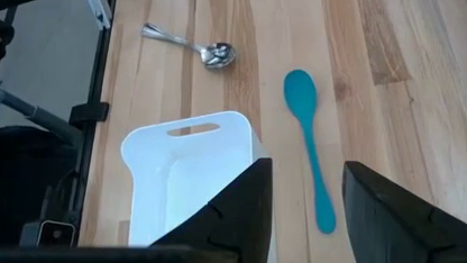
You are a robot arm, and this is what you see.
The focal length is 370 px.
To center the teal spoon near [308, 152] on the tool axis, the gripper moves 1in right and 5in down.
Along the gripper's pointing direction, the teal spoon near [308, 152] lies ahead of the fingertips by 10in.
